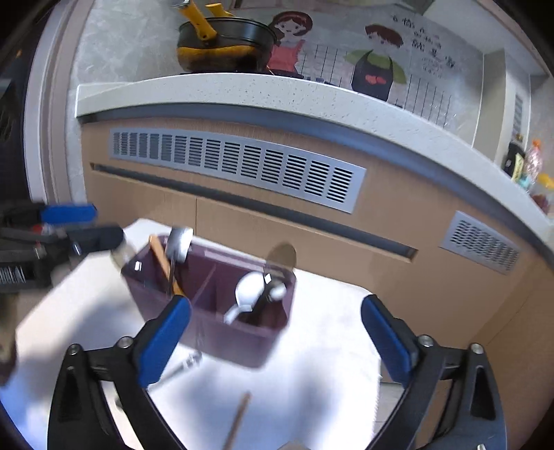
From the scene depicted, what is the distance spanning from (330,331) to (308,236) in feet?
0.554

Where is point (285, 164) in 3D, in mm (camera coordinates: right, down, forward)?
(16, -112, 329)

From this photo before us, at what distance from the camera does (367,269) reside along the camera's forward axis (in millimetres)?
378

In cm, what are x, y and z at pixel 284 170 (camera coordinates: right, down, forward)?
(1.4, -10.4, 33.4)

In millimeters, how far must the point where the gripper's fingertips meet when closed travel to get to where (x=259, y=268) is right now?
113

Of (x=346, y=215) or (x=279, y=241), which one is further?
(x=279, y=241)

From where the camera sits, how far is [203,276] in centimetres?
25.5

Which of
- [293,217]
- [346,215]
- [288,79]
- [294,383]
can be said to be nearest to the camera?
[294,383]

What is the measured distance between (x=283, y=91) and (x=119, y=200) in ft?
1.658

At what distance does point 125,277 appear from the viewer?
18.3cm

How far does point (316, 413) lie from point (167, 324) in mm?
218

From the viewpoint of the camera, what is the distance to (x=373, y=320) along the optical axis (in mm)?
95

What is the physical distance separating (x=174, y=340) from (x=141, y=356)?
28mm

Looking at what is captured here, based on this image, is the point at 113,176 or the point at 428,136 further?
the point at 113,176

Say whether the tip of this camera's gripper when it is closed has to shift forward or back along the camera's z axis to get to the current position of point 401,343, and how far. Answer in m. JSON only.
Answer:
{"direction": "back", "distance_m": 0.060}

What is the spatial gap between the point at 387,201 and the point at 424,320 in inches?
13.07

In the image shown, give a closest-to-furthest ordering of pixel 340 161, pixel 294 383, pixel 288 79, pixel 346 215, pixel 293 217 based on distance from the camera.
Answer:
pixel 294 383 → pixel 288 79 → pixel 340 161 → pixel 346 215 → pixel 293 217

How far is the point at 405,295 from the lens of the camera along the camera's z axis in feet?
1.253

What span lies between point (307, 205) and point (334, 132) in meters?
0.130

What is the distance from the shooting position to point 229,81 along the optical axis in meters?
0.259

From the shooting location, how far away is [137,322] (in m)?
0.242

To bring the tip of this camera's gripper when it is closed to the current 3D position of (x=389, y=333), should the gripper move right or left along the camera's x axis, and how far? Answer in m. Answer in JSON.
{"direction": "right", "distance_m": 0.050}

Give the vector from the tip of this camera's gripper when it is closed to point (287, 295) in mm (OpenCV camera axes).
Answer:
(11, 27, 87)

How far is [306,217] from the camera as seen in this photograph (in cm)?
37.5

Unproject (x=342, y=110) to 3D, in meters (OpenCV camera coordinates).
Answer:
(0.091, -0.171, 0.247)

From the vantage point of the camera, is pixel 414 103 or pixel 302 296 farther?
pixel 414 103

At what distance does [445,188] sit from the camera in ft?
0.881
